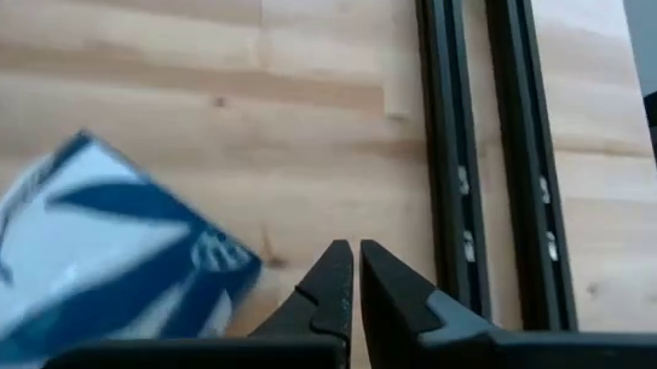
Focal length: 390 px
**Question:** What is the depth value of the surface at (364, 96)?
**Answer:** 9.5 inches

**Question:** What is the depth value of the surface at (163, 59)?
**Answer:** 8.3 inches

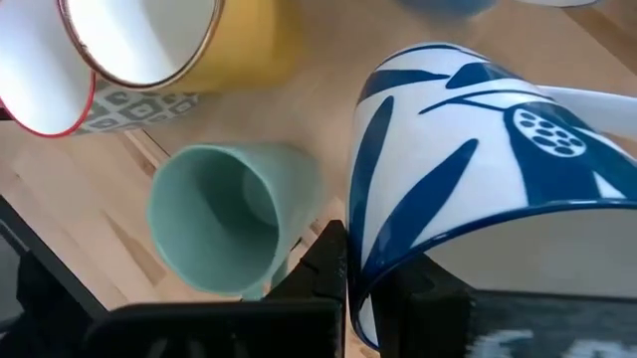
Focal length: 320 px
**Question:** What is the depth value of the surface at (26, 55)?
**Answer:** 8.0 inches

**Question:** What is the depth value of the surface at (401, 268)?
**Answer:** 2.8 inches

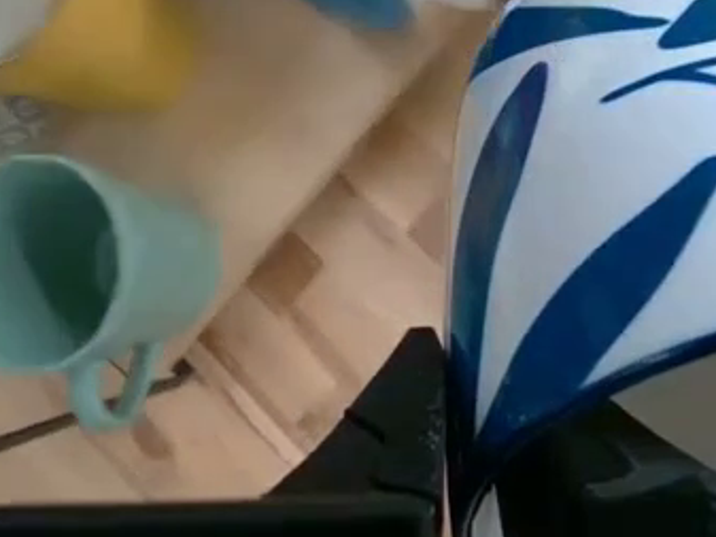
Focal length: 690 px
**Question:** What is the depth value of the surface at (377, 251)?
**Answer:** 15.4 inches

**Question:** What is the depth value of the surface at (115, 334)?
**Answer:** 11.3 inches

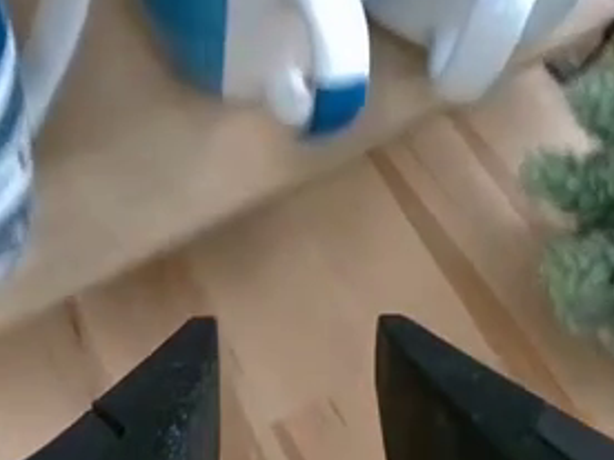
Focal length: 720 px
**Question:** What is the depth value of the surface at (1, 456)?
**Answer:** 9.5 inches

**Question:** What is the depth value of the surface at (263, 445)?
**Answer:** 10.2 inches

